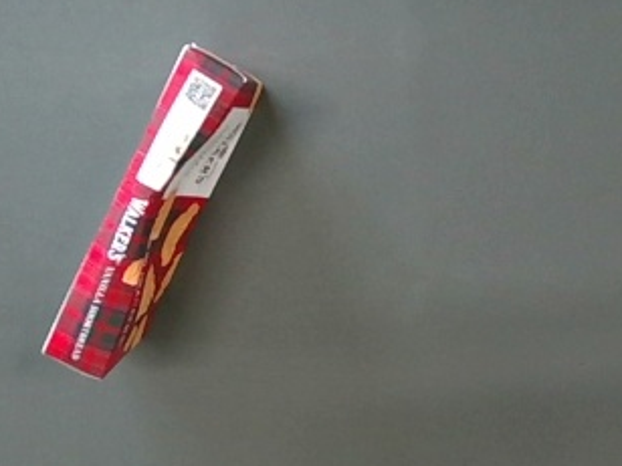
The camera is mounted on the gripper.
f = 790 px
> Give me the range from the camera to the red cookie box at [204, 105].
44.0 cm
